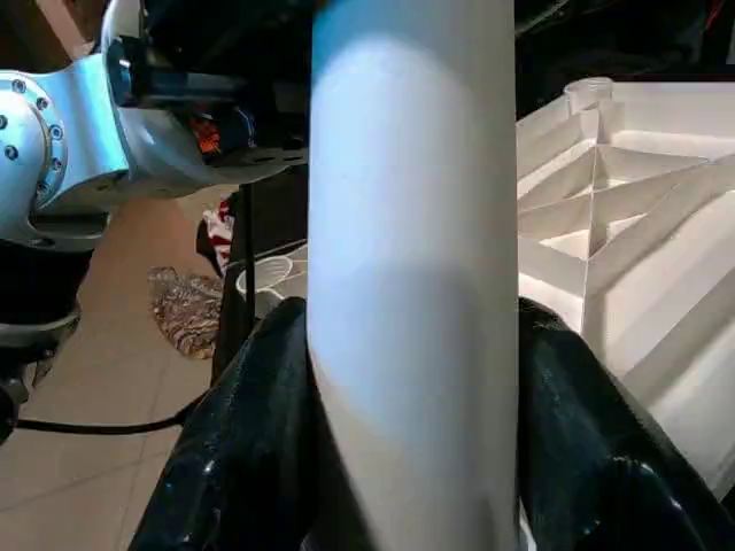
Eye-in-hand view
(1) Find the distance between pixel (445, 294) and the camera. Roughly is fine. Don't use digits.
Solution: eight centimetres
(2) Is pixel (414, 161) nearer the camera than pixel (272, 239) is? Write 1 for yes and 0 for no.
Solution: 1
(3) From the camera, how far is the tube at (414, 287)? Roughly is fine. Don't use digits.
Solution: eight centimetres
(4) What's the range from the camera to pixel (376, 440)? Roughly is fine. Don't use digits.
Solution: eight centimetres
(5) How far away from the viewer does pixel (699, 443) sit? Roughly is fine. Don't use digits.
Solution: twenty-three centimetres
